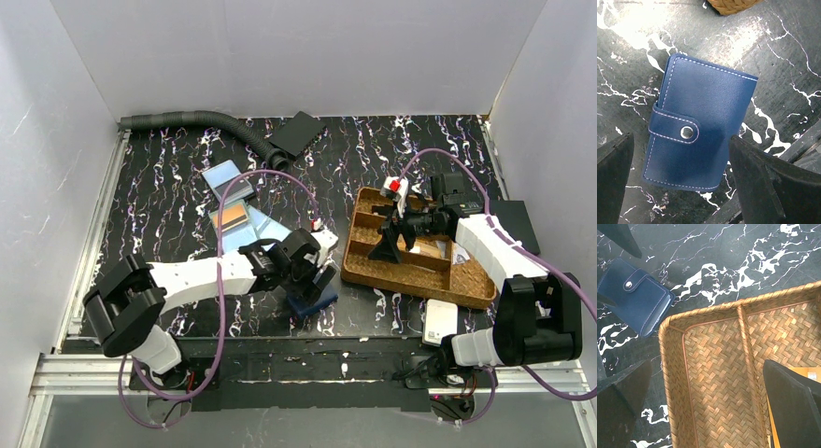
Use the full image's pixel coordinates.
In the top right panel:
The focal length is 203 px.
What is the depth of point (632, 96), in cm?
17.0
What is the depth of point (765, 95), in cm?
18.4
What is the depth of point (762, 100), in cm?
18.6
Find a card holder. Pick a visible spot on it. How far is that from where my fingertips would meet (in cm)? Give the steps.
Where the fingertips would meet: pixel (680, 137), depth ≈ 14.9 cm
Card holder: pixel (701, 124), depth ≈ 15.3 cm
Forward = object depth − fingertip depth = 15.3 − 14.9 = 0.4 cm
Right of the fingertips ≈ 1.6 cm
Down from the fingertips ≈ -1.0 cm
Distance = √(forward² + right² + down²) = √(0.4² + 1.6² + (-1.0)²) = 1.9 cm
